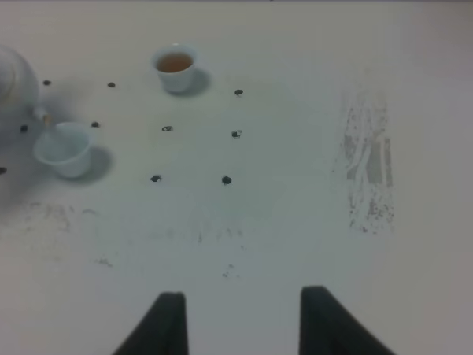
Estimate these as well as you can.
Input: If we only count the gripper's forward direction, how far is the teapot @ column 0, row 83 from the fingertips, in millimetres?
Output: about 357 mm
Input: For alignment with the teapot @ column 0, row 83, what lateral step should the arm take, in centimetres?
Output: 21.0 cm left
